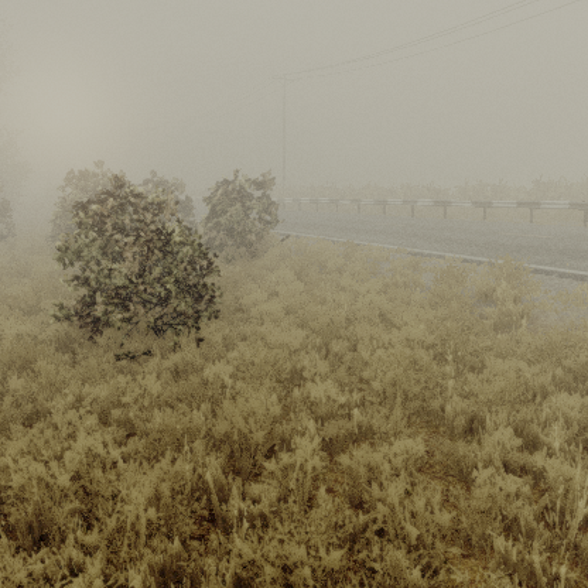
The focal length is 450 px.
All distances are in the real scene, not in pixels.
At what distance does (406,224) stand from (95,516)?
1777 cm

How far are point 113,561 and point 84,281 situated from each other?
552 centimetres

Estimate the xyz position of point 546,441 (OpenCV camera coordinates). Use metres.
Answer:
(2.40, 1.38, 4.81)

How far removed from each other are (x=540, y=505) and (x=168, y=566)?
2.88 meters

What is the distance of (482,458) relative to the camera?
175 inches

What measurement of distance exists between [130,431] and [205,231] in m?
10.2

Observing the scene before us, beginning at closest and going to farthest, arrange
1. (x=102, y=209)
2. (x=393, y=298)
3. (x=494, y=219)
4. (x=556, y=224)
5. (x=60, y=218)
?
(x=102, y=209)
(x=393, y=298)
(x=60, y=218)
(x=556, y=224)
(x=494, y=219)

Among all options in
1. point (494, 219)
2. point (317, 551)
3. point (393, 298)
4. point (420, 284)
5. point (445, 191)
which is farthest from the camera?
point (445, 191)

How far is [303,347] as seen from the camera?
7401 millimetres

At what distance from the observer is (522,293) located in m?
8.70

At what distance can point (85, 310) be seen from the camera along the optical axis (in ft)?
24.3

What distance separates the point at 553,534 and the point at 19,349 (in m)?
6.56

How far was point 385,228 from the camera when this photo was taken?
18.9 m

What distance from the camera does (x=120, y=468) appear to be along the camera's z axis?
14.2 ft

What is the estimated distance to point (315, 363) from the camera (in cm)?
679

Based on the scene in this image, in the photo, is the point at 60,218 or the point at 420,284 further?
the point at 60,218

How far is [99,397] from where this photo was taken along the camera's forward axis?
5.82 m

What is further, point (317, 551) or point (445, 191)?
point (445, 191)

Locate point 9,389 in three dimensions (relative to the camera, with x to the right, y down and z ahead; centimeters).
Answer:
(-403, 132, 623)

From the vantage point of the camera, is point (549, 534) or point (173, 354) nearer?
point (549, 534)

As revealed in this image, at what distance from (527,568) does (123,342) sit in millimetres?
6229

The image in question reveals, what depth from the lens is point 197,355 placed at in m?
6.39

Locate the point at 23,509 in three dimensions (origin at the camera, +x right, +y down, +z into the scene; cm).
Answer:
(-235, 184, 396)
